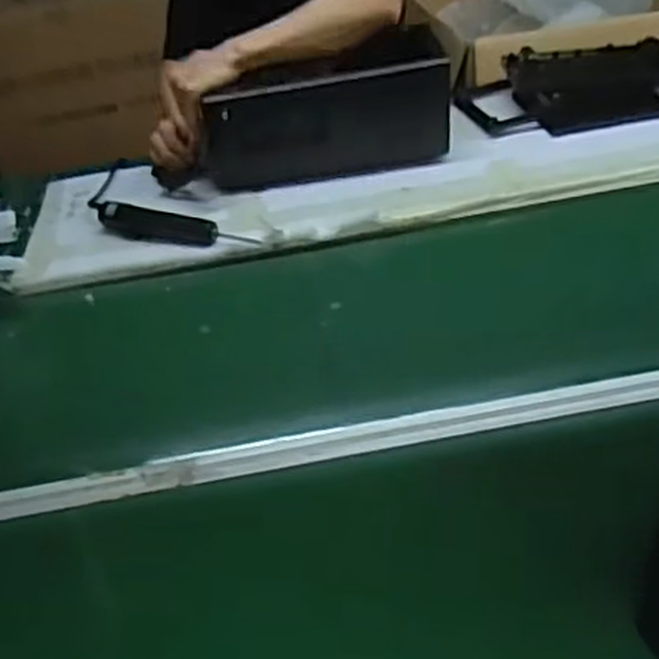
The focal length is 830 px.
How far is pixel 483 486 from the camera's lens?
2.526 feet

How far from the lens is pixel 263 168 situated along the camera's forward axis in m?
1.31

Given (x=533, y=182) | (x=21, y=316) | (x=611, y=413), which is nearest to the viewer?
(x=611, y=413)

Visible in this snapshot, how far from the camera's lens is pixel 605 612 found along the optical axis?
712mm

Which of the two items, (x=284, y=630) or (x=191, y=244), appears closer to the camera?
(x=284, y=630)

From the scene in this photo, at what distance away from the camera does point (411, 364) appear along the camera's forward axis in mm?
935

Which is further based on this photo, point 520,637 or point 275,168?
point 275,168

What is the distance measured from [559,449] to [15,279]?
75.9 cm

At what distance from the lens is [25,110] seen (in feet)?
7.54

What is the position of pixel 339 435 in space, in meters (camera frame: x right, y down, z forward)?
(0.009, 0.104, 0.787)

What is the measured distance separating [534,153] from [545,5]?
888 millimetres

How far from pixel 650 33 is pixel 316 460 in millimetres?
1167

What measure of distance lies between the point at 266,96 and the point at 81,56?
1174mm

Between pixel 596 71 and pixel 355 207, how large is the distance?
1.814 ft

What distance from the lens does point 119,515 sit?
73.9cm

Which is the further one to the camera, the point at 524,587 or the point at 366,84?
the point at 366,84

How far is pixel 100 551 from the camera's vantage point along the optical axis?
0.72m

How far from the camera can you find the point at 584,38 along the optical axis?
156.9 cm

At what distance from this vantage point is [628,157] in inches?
49.40

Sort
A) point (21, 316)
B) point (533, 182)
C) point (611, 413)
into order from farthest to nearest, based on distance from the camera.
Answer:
point (533, 182)
point (21, 316)
point (611, 413)

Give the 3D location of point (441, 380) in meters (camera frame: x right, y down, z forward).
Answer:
(0.120, 0.061, 0.909)

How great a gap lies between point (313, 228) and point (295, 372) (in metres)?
0.29

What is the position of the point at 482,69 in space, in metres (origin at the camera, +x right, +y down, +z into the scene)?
(0.263, -0.438, 1.582)
